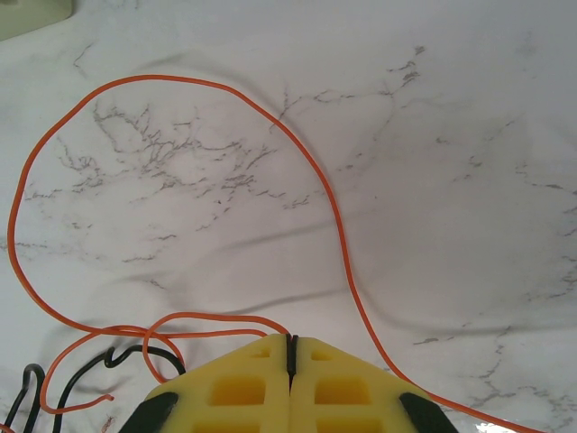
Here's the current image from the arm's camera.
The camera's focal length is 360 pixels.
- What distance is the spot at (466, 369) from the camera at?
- Depth: 5.0in.
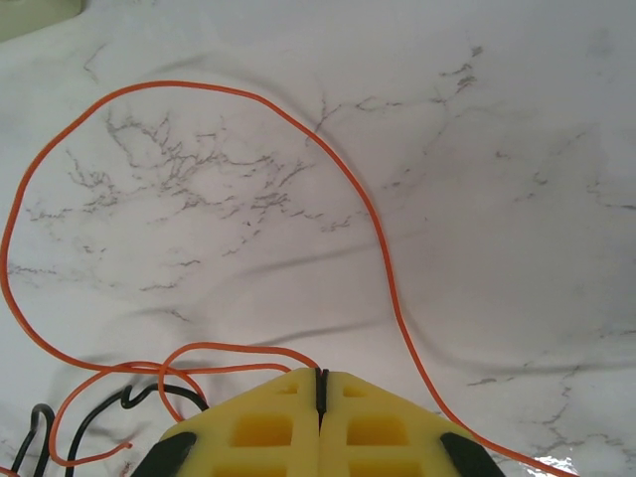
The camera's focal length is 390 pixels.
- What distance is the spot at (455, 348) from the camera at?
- Depth: 5.1in.
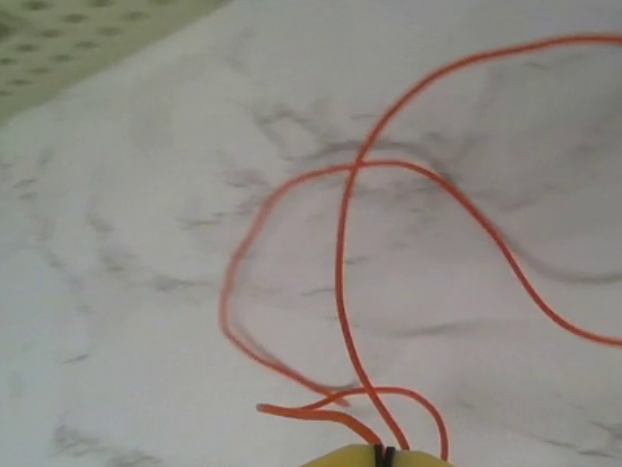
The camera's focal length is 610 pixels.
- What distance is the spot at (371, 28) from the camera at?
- Depth: 8.4in.
